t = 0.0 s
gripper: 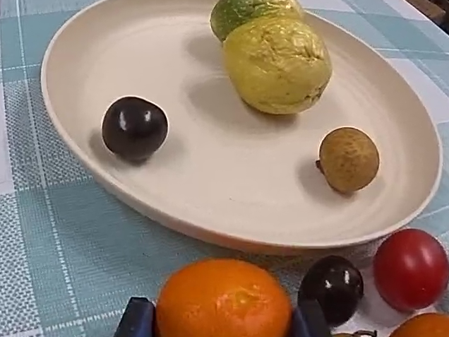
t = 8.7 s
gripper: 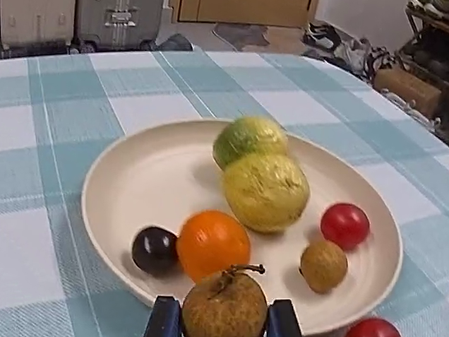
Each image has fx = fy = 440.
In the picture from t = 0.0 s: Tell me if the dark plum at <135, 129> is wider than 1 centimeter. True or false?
true
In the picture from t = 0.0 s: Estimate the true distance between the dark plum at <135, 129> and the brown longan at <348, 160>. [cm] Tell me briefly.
Straight line: 8.9 centimeters.
